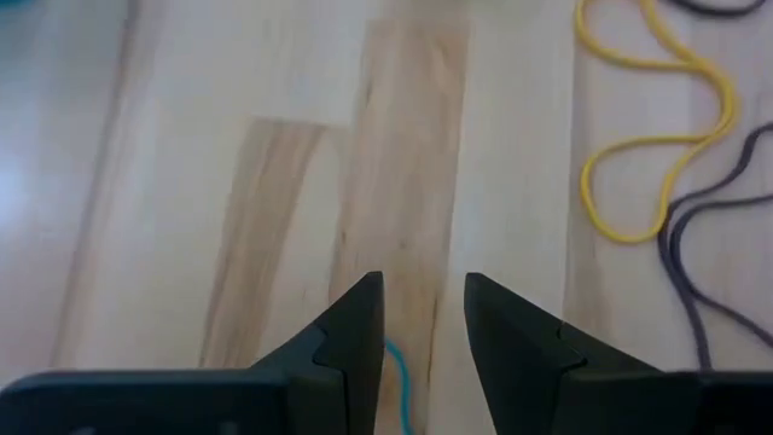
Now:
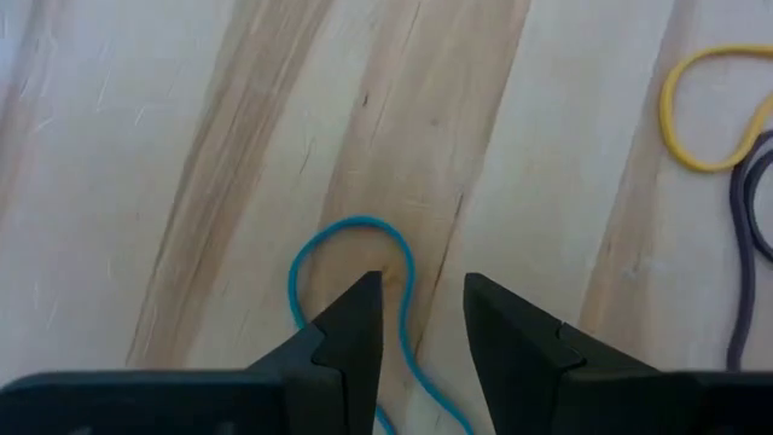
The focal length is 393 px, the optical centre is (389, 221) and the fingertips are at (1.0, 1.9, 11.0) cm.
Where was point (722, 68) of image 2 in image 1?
[624, 158]
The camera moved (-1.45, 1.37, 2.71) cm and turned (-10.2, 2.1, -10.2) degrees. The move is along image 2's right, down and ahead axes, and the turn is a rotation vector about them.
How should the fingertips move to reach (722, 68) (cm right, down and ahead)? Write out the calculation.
Same point in image 1: (624, 158)
Lens distortion: small
With the camera's turn undone = (624, 158) rotated by (10.2, -2.1, 10.2) degrees = (626, 129)
Shift in x = 626 - 722 = -96 px
Pixels from centre = 626 - 389 = 237 px
Depth = (focal length · move right - pixels from centre · move ahead) / shift = (393 · (-1.45) - 237 · 2.71) / (-96) = (-569.85 - 642.27) / (-96) = -1212.12 / (-96) = 12.6 cm
Right of the camera ≈ 10.8 cm
Down from the camera ≈ -5.0 cm
Offset = (right, down, depth) - fingertips = (10.8, -5.0, 12.6) - (1.0, 1.9, 11.0) = (9.8, -6.9, 1.6) cm
Between the fingers? no
